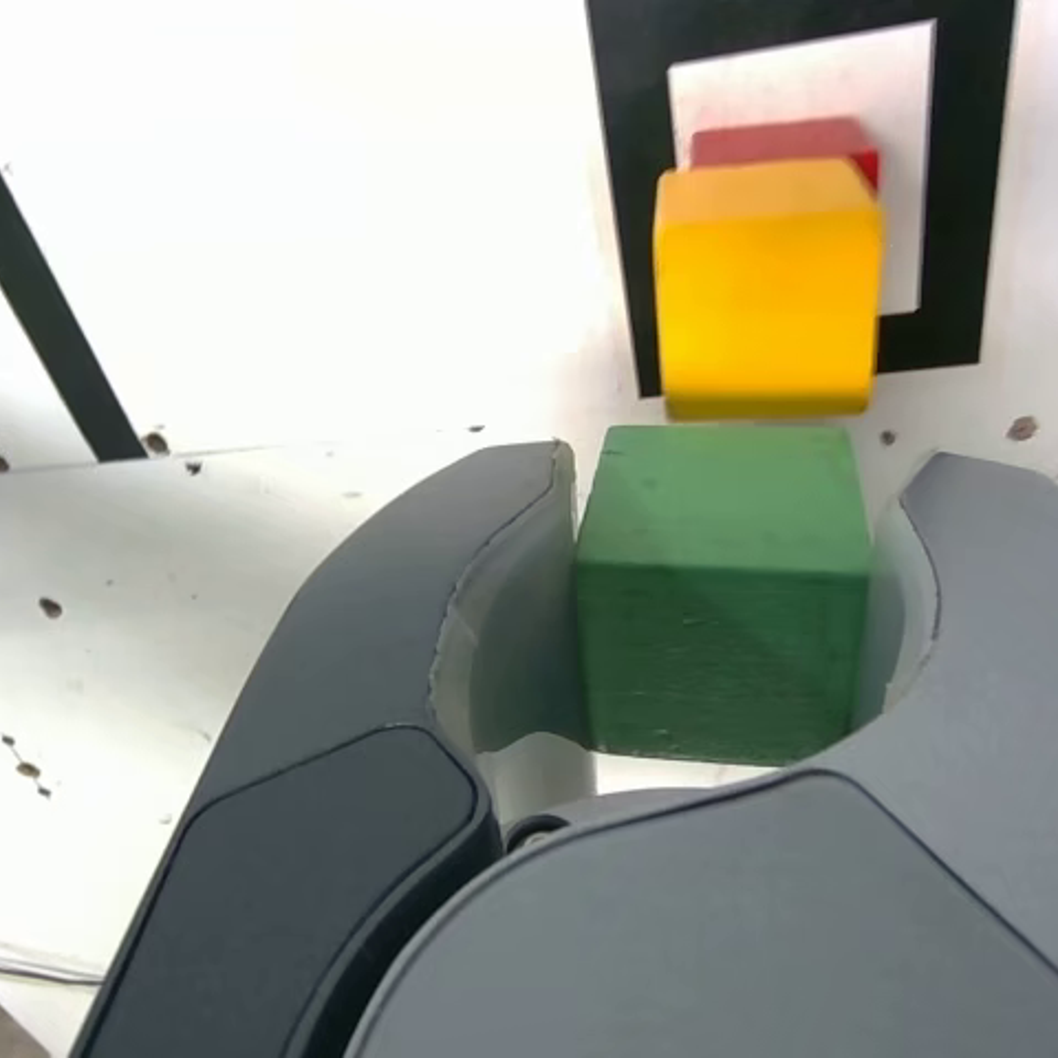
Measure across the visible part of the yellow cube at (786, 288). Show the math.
Actual span ≈ 3.9 cm
Endpoints: (656, 291), (881, 286)
Span in the image = sqrt((881 - 656)^2 + (291 - 286)^2) = 225 px
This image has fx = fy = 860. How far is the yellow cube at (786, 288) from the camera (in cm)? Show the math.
Depth = focal length * actual span / span in the image = 860 * 3.9 / 225 = 14.9 cm
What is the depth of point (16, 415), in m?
0.288
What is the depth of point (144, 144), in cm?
23.2
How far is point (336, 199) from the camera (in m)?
0.235
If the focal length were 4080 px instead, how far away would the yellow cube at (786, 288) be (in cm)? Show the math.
Depth = focal length * actual span / span in the image = 4080 * 3.9 / 225 = 70.7 cm
